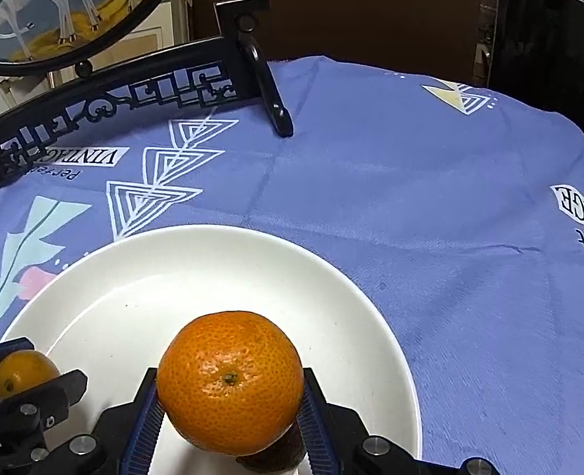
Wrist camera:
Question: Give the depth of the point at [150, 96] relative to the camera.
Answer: 36.0cm

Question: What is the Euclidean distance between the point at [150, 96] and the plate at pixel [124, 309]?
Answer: 25.8cm

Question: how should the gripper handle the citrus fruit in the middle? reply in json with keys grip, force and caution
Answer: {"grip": "hold it on opposite sides around its widest part", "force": "gentle but steady", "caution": "don't squeeze hard enough to bruise or split the peel"}

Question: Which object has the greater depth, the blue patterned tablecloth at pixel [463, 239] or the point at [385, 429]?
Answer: the blue patterned tablecloth at pixel [463, 239]

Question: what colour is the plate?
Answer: the plate is white.

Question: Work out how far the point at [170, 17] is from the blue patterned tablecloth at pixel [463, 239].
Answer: 105.6cm

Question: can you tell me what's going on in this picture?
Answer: a dark gripper is around a round citrus fruit over a plate, with a dark brown item partly hidden beneath the fruit and another rounded item at the left edge. the plate sits on a patterned cloth, and a black ornamental stand with a round frame is behind it.

